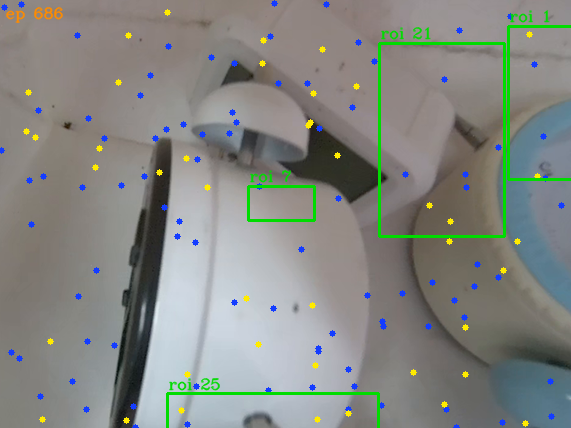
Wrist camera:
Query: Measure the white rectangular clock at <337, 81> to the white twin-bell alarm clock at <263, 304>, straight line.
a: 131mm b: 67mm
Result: b
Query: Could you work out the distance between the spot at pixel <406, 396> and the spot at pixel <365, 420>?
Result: 19mm
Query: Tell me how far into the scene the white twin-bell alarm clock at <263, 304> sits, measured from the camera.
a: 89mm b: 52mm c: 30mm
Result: a
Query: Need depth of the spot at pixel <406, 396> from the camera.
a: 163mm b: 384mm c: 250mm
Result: a
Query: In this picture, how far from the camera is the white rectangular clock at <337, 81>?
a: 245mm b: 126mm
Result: b
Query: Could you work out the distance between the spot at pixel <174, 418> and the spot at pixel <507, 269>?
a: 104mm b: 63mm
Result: a
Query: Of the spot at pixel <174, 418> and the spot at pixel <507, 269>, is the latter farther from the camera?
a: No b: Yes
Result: b
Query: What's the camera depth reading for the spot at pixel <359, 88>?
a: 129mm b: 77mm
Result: a
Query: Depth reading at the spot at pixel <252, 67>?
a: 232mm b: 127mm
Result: b
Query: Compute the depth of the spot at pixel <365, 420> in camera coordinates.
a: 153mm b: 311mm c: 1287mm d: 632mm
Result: a
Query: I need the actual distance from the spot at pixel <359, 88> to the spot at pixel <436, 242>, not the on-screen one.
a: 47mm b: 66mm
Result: b
